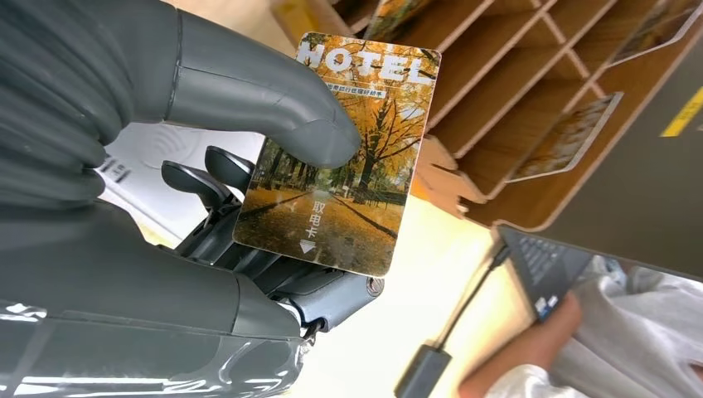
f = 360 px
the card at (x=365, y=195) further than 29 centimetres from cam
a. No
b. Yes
a
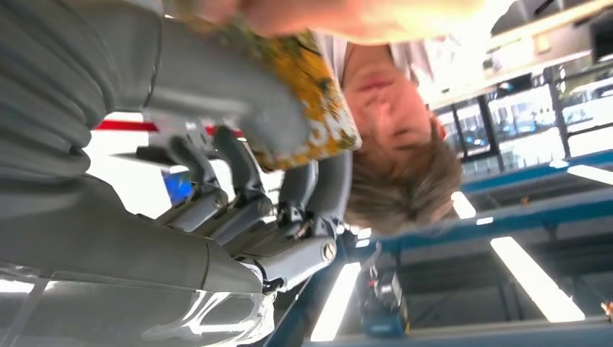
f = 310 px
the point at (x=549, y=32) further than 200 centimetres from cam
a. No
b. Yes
b
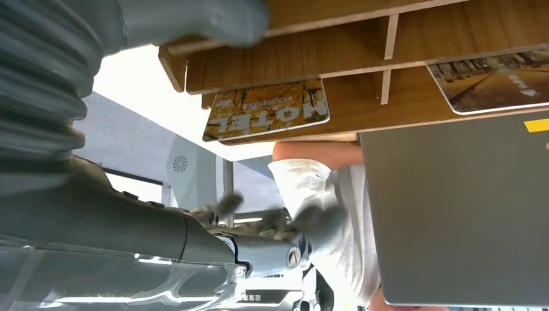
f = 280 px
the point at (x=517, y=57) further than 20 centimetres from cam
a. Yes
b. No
b
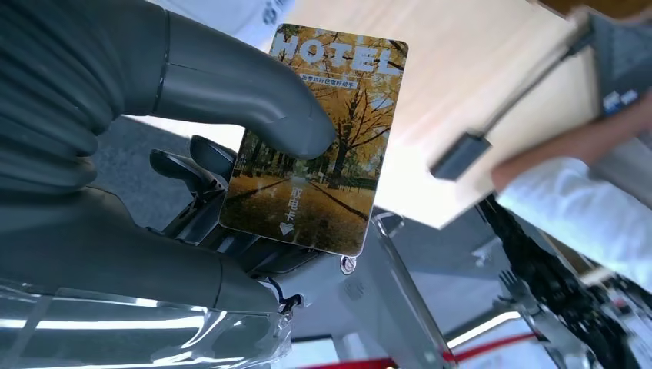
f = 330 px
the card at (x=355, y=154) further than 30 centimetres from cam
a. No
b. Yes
a
